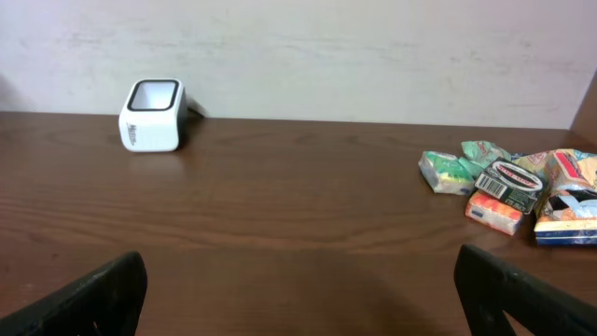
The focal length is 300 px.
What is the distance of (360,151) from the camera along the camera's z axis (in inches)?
20.35

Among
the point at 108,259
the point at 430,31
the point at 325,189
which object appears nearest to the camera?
the point at 108,259

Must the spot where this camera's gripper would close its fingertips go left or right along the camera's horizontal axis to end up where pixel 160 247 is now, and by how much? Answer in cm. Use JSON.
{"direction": "left", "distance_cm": 14.4}

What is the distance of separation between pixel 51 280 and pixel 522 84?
78.4 centimetres

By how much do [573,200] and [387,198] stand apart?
0.631 feet

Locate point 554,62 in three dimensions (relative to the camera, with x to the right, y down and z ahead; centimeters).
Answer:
(48.5, -19.6, 56.2)

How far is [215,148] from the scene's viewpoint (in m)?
0.515

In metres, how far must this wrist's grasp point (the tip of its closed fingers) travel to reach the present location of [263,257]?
0.230

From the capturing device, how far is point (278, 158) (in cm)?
49.2

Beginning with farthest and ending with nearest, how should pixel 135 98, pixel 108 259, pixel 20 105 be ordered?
pixel 20 105, pixel 135 98, pixel 108 259

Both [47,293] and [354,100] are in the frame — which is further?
[354,100]

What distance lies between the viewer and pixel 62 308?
0.062m

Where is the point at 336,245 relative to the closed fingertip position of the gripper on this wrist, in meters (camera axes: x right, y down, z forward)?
(0.044, 0.052, 0.235)

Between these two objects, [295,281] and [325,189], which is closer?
[295,281]

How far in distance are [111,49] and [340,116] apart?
449 mm

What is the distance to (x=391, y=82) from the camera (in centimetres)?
58.3

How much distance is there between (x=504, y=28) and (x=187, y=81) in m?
0.589

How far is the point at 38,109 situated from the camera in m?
0.618

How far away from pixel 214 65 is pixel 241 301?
1.446 ft

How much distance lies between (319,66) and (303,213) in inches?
12.26

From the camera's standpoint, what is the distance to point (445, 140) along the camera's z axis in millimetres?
565

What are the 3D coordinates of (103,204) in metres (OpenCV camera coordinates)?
(-0.244, 0.048, 0.381)

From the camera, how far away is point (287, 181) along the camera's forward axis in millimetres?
436

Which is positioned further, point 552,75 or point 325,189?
point 552,75

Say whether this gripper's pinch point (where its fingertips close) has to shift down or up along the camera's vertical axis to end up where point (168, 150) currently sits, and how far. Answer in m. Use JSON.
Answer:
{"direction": "up", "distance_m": 0.061}

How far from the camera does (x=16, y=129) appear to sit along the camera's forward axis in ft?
1.847

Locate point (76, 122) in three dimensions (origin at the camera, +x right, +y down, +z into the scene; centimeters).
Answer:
(-43.3, -8.7, 59.4)
